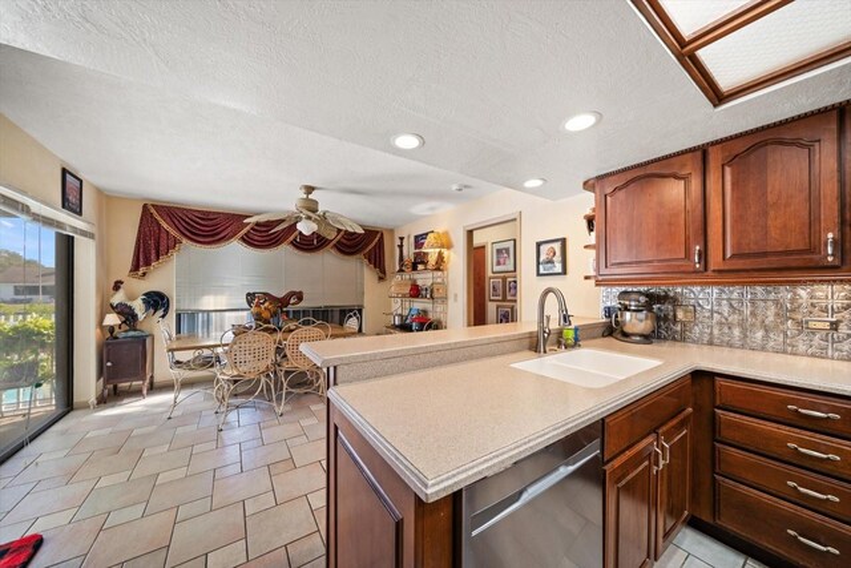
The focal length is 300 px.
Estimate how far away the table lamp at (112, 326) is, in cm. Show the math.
Opposite edges: (111, 311), (111, 338)
True span ≈ 28.2 cm
Apparent span = 338 − 311 = 27 px
Distance from the camera = focal length × true span ÷ apparent span = 300 × 28.2 ÷ 27 = 313.3 cm
